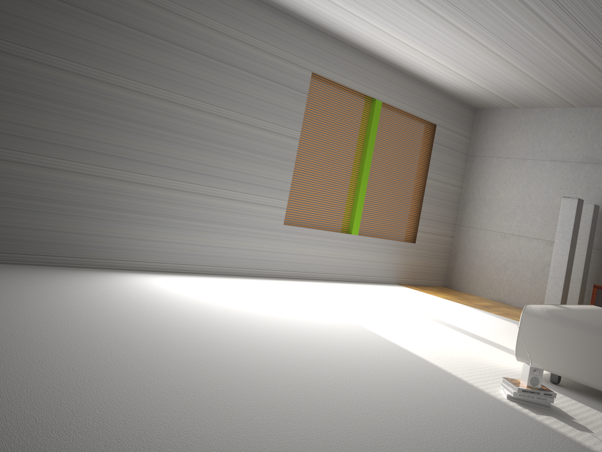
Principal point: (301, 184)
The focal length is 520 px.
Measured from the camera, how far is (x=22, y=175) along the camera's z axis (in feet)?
14.5

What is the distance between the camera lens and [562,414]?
3183 mm

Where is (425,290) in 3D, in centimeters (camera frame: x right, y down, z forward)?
(190, 162, 796)

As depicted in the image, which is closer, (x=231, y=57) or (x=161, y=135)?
(x=161, y=135)

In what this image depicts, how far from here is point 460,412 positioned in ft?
9.42

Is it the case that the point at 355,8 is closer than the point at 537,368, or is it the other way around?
the point at 537,368

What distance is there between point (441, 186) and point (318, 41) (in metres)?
3.50

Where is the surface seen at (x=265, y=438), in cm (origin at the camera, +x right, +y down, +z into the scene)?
(-15, 104, 213)

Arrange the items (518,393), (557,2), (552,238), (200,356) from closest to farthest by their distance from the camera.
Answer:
(200,356) < (518,393) < (557,2) < (552,238)

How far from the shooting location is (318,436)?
2.24m

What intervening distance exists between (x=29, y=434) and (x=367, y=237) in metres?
5.97

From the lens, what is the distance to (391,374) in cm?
334

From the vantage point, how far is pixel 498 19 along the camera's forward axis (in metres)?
5.21

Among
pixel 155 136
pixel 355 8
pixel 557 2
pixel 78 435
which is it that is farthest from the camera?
pixel 355 8

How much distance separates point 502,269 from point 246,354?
621 cm

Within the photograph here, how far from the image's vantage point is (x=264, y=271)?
6.29 m

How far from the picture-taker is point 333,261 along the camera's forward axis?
707cm

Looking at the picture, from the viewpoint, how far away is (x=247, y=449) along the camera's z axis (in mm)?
2019

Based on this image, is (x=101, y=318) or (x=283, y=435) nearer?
(x=283, y=435)

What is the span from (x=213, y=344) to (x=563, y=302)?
528cm

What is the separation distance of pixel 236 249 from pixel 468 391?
10.8 feet

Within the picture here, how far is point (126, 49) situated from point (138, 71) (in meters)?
0.23

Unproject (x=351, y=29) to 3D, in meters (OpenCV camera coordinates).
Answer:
(0.61, -1.87, 6.30)
